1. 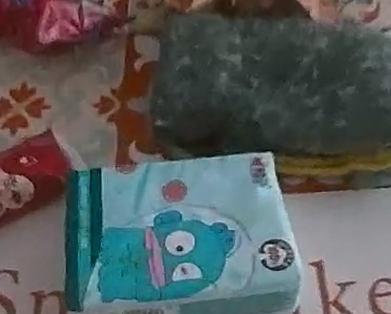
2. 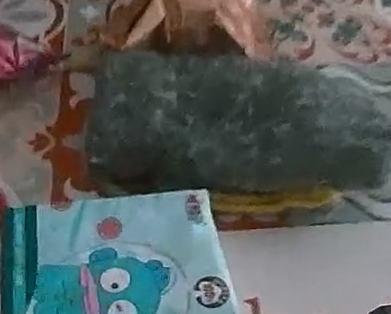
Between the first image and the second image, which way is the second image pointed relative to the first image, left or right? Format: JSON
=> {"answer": "right"}
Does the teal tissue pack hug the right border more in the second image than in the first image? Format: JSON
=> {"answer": "no"}
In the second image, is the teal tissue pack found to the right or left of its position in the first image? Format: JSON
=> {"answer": "left"}
